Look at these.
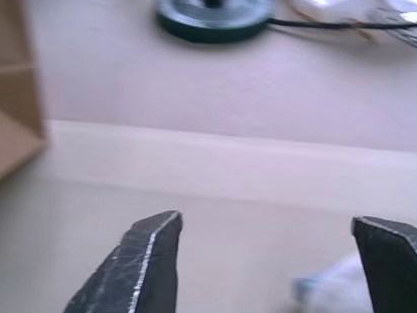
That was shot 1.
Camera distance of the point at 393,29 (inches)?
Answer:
15.1 inches
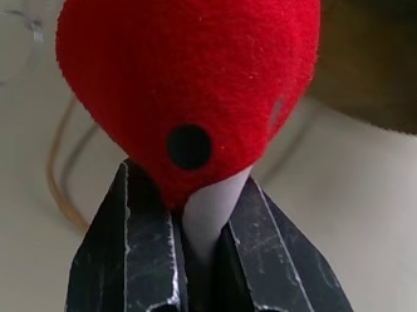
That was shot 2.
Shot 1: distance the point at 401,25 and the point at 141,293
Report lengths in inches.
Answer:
16.2 inches
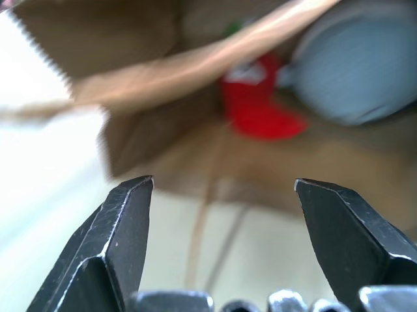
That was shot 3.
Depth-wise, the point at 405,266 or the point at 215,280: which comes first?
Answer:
the point at 405,266
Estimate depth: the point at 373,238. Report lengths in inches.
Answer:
2.4 inches
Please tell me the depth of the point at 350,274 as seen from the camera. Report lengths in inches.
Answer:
2.6 inches
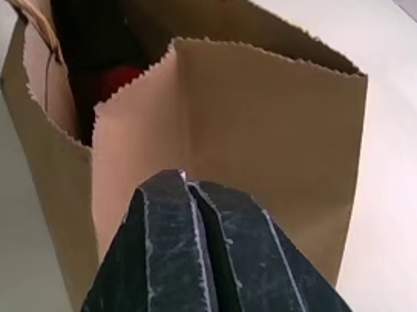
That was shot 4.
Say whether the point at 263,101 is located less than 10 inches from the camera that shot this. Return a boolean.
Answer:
true
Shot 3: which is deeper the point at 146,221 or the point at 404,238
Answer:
the point at 146,221
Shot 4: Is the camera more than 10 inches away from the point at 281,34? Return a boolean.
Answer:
false
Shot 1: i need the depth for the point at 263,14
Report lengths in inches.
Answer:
15.1 inches
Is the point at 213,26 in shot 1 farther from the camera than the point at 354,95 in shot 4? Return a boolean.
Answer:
true
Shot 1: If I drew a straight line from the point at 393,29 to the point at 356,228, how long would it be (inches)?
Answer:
13.7 inches
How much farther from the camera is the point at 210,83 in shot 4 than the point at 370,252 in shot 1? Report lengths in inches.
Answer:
3.0 inches
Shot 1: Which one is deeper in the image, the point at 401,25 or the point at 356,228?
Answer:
the point at 401,25
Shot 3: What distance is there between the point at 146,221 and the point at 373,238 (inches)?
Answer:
2.6 inches
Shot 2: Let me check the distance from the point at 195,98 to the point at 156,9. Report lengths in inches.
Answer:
0.5 inches
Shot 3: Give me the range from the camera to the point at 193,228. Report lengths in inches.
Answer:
6.2 inches
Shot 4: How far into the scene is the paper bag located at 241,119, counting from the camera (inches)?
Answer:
6.7 inches
